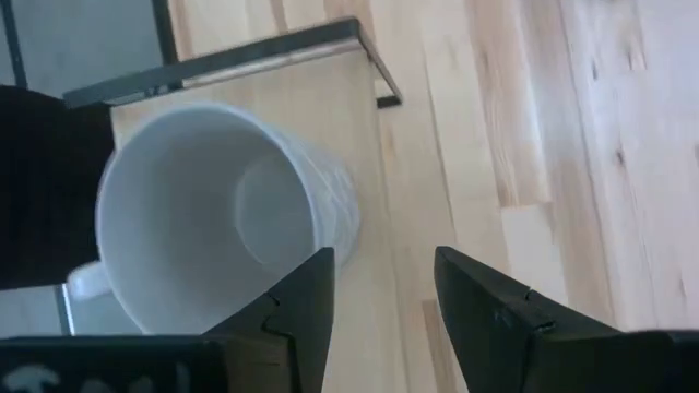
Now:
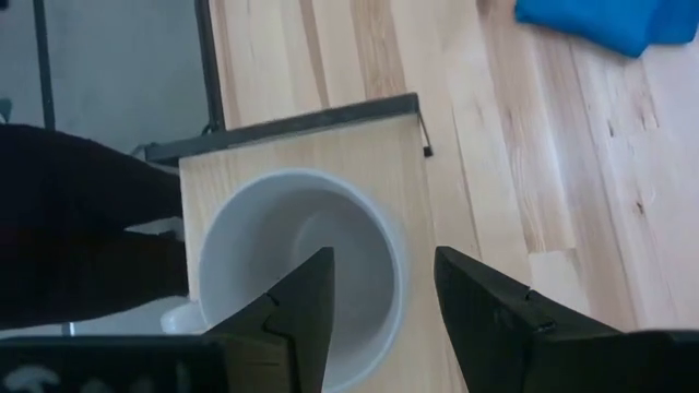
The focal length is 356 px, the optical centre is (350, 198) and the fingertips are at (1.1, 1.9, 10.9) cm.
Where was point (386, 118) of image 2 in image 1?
[331, 54]
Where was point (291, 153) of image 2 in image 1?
[228, 97]
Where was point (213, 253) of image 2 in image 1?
[116, 203]
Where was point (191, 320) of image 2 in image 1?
[98, 279]
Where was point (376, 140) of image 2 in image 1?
[321, 80]
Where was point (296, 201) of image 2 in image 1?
[222, 147]
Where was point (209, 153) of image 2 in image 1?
[145, 99]
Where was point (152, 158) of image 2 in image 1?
[77, 105]
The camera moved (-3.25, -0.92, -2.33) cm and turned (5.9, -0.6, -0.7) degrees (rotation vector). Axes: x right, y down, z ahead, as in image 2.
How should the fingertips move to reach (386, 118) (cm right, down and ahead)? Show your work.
In image 1: (331, 54)
Lens distortion: small
Corrected for the turn = (331, 54) rotated by (-5.9, 0.6, 0.7) degrees = (337, 95)
Parallax in x = 337 - 386 = -49 px
Pixels from centre = 337 - 350 = -13 px
Depth = (focal length * move right - pixels from centre * move ahead) / parallax = (356 * (-3.25) - (-13) * (-2.33)) / (-49) = (-1157 - 30.29) / (-49) = -1187.29 / (-49) = 24.2 cm
Right of the camera = (x - centre x) * depth / focal length = (386 - 350) * 24.2 / 356 = 2.4 cm
Down from the camera = (y - centre y) * depth / focal length = (118 - 198) * 24.2 / 356 = -5.4 cm
Offset = (right, down, depth) - fingertips = (2.4, -5.4, 24.2) - (1.1, 1.9, 10.9) = (1.3, -7.3, 13.3) cm
Between the fingers? no
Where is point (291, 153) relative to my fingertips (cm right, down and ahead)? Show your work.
In image 1: (228, 97)
Lens distortion: small
Corrected for the turn = (228, 97) rotated by (-5.9, 0.6, 0.7) degrees = (236, 134)
Parallax in x = 236 - 291 = -55 px
Pixels from centre = 236 - 350 = -114 px
Depth = (focal length * move right - pixels from centre * move ahead) / parallax = (356 * (-3.25) - (-114) * (-2.33)) / (-55) = (-1157 - 265.62) / (-55) = -1422.62 / (-55) = 25.9 cm
Right of the camera = (x - centre x) * depth / focal length = (291 - 350) * 25.9 / 356 = -4.3 cm
Down from the camera = (y - centre y) * depth / focal length = (153 - 198) * 25.9 / 356 = -3.3 cm
Offset = (right, down, depth) - fingertips = (-4.3, -3.3, 25.9) - (1.1, 1.9, 10.9) = (-5.4, -5.2, 15.0) cm
Between the fingers? no
